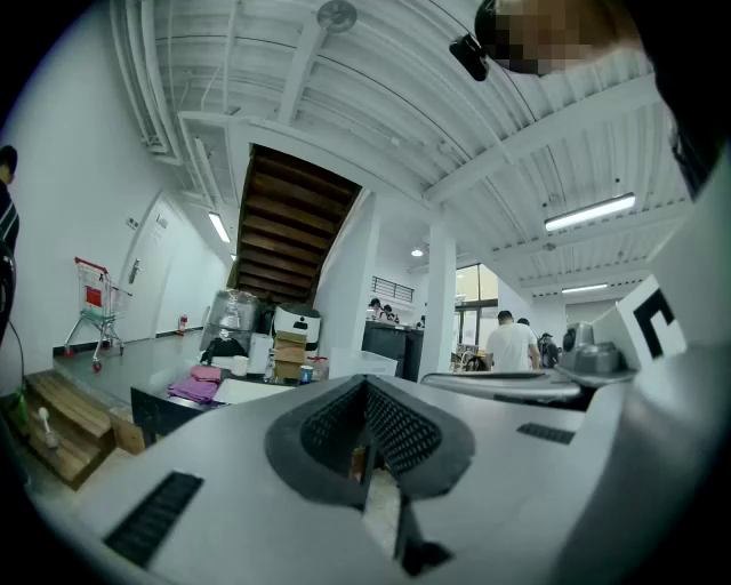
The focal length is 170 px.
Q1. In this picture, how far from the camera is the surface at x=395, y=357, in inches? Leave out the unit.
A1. 67.1

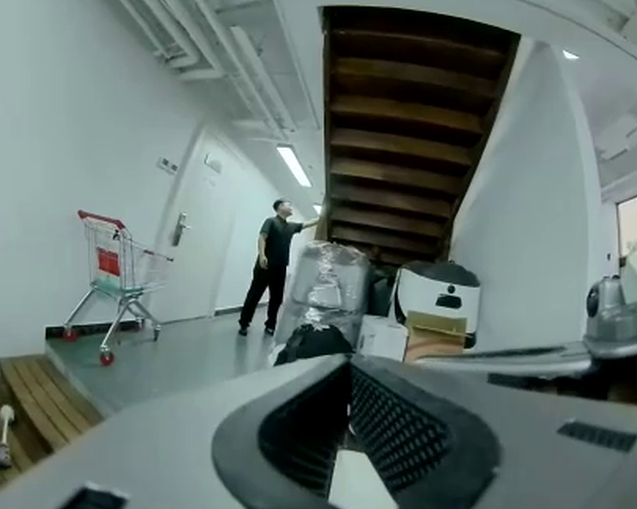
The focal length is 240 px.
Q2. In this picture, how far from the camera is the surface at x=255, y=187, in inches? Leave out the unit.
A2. 131.8

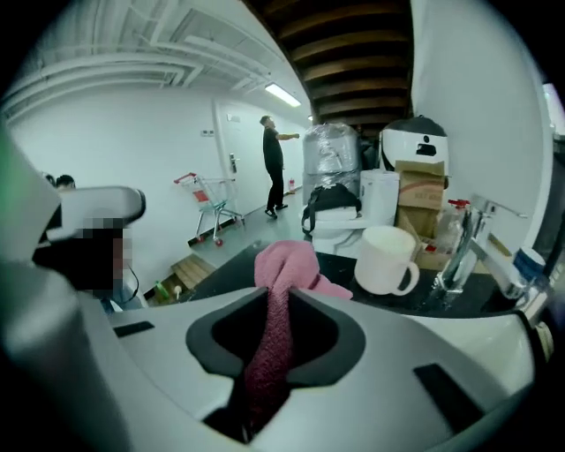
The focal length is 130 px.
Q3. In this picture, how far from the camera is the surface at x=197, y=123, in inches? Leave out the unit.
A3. 55.3

